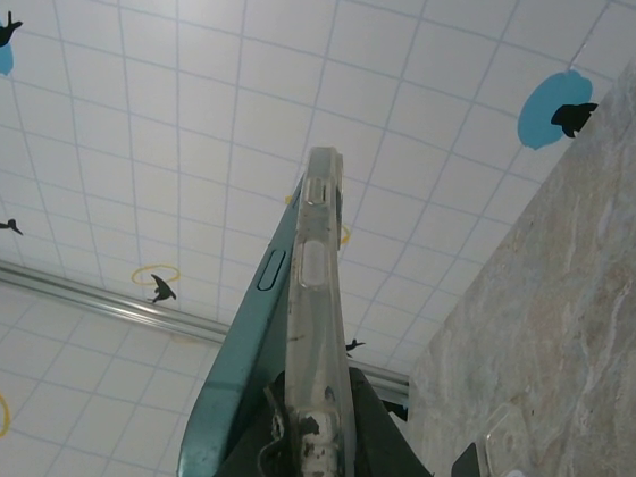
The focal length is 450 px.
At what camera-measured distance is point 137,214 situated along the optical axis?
690mm

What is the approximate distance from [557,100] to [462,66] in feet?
0.34

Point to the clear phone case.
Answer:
[317,289]

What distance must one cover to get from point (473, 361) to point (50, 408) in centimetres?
65.2

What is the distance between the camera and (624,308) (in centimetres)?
32.6

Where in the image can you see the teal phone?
(242, 350)

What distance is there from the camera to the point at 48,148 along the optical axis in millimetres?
633

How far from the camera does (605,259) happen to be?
1.184 feet

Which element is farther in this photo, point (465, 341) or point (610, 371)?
point (465, 341)

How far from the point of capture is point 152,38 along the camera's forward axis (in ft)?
1.62

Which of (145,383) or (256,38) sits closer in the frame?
(256,38)

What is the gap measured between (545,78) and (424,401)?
0.49 meters

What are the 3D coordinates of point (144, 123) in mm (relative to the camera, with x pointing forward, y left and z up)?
(574, 227, 151)

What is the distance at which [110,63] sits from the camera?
52.5cm

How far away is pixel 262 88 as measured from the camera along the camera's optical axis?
0.51 metres

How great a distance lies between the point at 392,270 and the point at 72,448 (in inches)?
22.06

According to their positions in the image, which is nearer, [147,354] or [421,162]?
[421,162]

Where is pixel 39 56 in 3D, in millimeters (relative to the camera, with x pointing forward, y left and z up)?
(535, 344, 225)

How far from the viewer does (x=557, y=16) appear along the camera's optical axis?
1.337ft
